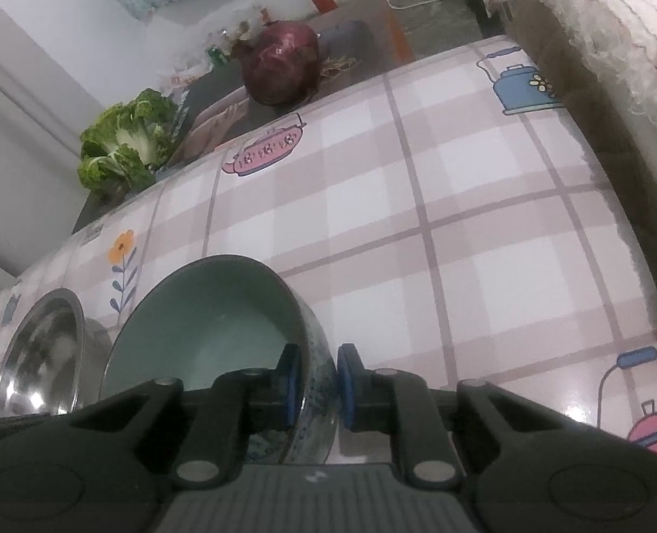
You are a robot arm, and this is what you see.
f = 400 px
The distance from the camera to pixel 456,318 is 6.5 inches.
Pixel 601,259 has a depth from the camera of 5.8 inches.
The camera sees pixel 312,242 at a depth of 8.9 inches.
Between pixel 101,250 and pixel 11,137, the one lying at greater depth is pixel 11,137.
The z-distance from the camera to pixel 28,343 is 10.2 inches.
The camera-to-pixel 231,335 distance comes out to 7.2 inches.
